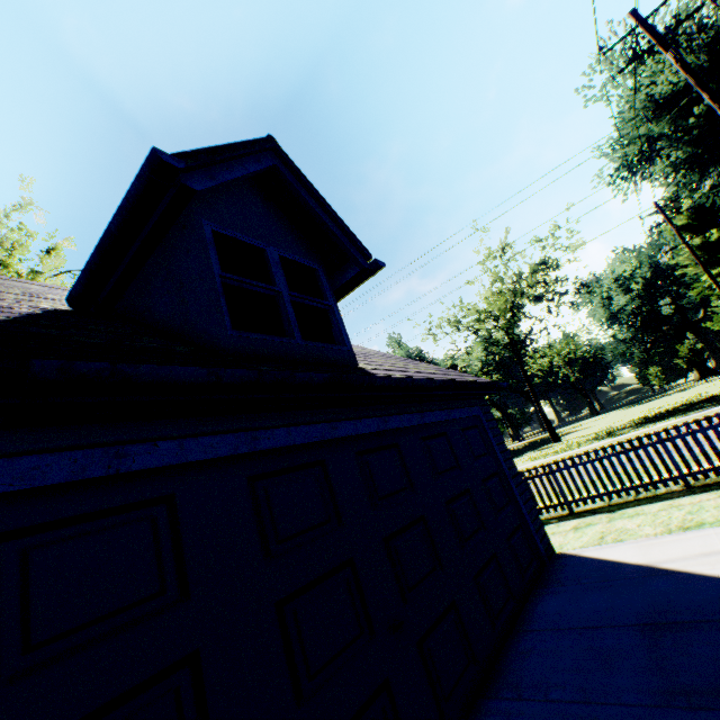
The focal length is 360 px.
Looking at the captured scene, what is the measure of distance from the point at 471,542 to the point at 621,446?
20.3 feet

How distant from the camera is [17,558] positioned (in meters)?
1.76

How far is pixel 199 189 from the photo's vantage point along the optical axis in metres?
3.45

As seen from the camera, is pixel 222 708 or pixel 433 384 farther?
pixel 433 384

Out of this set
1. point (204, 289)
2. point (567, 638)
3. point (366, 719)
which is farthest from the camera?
point (567, 638)

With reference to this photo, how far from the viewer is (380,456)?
428 centimetres

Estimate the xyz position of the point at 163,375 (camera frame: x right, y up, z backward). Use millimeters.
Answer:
(-1210, -94, -2219)

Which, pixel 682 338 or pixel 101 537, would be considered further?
pixel 682 338

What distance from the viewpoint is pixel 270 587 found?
2605 mm

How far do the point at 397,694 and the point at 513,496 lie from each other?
179 inches

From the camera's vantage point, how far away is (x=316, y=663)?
8.55 ft

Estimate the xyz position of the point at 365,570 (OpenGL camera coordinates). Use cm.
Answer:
(5, -195, -332)

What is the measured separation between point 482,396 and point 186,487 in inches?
260

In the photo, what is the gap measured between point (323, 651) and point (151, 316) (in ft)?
13.1

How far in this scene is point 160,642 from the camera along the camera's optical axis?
6.59ft

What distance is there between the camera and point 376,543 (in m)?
3.58

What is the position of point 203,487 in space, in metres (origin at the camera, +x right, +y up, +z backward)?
(-1.12, -0.91, -2.57)

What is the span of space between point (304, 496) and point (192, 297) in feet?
7.85

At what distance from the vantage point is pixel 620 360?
249 ft

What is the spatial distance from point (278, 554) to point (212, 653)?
710 millimetres

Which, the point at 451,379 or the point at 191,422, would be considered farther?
the point at 451,379

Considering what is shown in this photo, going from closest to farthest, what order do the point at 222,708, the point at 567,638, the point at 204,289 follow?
the point at 222,708
the point at 204,289
the point at 567,638

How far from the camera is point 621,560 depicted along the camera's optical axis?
219 inches
